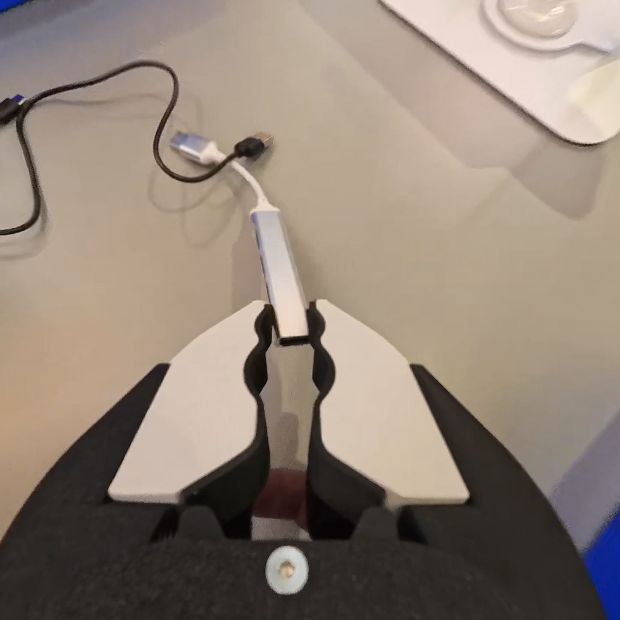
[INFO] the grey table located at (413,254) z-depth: 22.8 centimeters
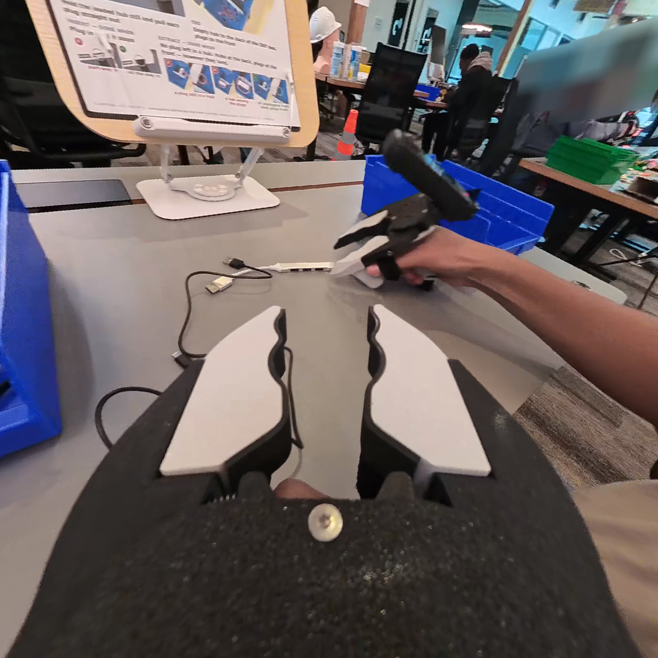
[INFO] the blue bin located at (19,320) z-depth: 18.4 centimeters
